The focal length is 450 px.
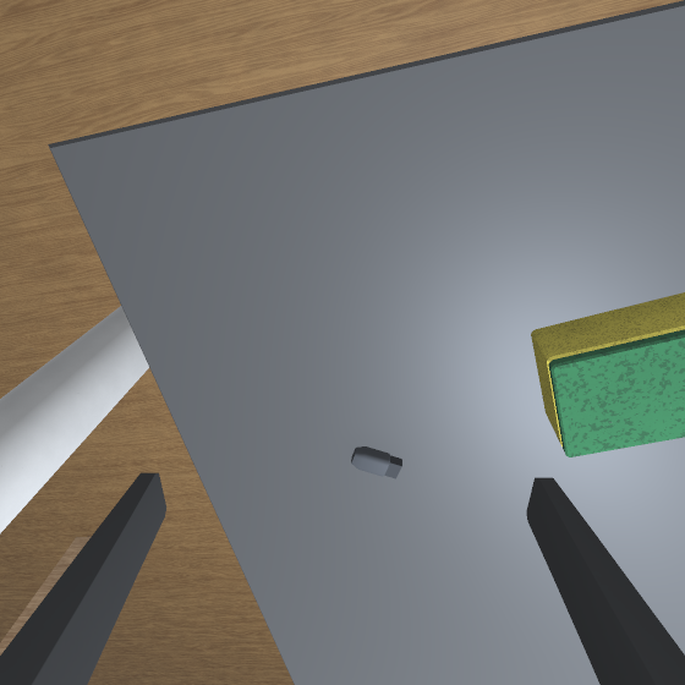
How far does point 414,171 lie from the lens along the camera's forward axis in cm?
21.5

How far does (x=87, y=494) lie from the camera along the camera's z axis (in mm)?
1695

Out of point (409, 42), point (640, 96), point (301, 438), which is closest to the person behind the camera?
point (640, 96)

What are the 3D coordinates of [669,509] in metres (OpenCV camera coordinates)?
(0.222, 0.113, 0.302)

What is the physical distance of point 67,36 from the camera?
0.97m

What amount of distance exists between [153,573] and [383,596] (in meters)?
1.90

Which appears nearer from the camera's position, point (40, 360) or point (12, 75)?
point (12, 75)

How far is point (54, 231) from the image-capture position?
1190 millimetres

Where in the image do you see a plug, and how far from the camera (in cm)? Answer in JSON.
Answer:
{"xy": [376, 461], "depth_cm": 29.3}

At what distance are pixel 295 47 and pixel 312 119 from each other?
89.5 cm

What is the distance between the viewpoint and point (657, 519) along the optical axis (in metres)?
0.31

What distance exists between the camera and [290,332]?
26.5cm

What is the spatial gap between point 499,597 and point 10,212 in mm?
1403

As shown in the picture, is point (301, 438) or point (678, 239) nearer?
point (678, 239)

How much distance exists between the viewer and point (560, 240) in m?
0.22

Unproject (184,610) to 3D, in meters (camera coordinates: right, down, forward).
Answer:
(-0.716, 1.214, 2.017)

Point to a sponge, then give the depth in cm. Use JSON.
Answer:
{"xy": [615, 377], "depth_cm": 21.4}

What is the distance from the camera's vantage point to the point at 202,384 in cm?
29.0

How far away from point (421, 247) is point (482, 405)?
109 mm
